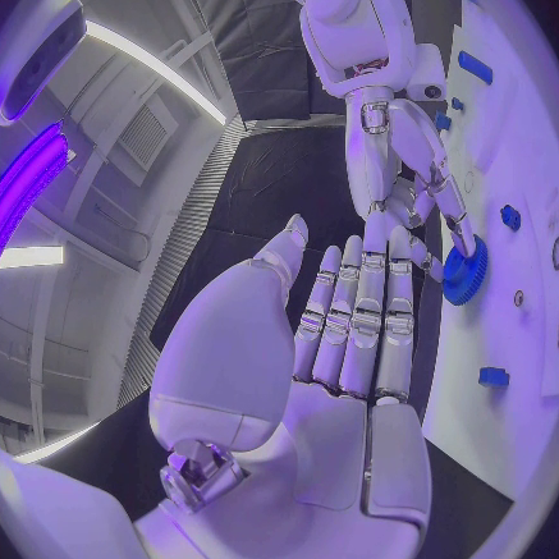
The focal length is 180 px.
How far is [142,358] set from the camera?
1070 mm

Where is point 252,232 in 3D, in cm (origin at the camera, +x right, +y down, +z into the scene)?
(-15.6, -22.2, 99.2)

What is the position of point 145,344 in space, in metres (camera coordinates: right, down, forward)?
(-1.068, 0.417, 1.104)

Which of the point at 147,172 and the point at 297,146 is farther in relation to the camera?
the point at 147,172

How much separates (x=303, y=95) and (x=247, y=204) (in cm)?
74.4

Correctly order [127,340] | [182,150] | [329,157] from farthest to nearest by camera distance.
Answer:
[182,150], [127,340], [329,157]

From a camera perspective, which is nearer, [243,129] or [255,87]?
[255,87]

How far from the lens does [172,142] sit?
1.595 meters

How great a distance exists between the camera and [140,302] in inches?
50.00

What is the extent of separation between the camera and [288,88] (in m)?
0.941

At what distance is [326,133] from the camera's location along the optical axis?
0.986 m

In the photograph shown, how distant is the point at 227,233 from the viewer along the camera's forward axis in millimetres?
1072

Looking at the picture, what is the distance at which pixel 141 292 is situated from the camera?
1299 mm

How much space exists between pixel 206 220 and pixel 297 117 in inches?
36.93

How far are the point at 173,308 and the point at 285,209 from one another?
878mm

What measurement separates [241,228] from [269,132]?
2.387 ft

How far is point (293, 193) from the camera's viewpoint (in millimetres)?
946

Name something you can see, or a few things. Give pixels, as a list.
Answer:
- gear (464, 275)
